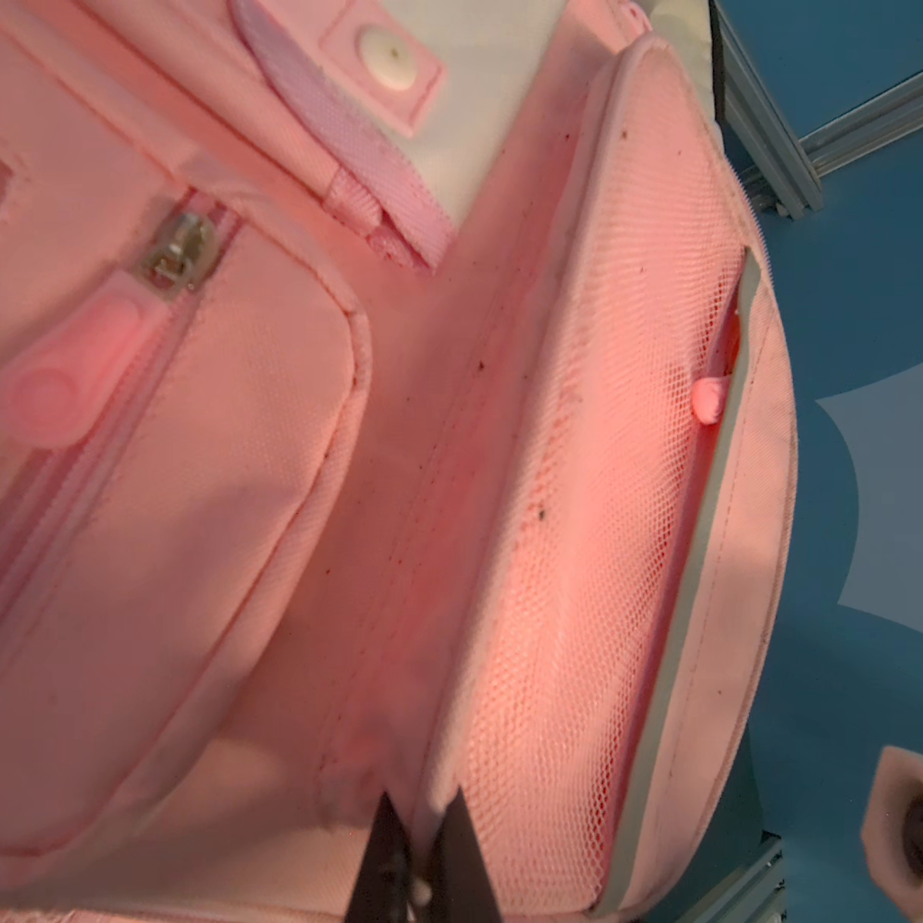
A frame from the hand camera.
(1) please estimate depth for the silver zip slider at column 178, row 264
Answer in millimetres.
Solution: 80 mm
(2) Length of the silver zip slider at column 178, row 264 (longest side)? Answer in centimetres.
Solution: 1.4 cm
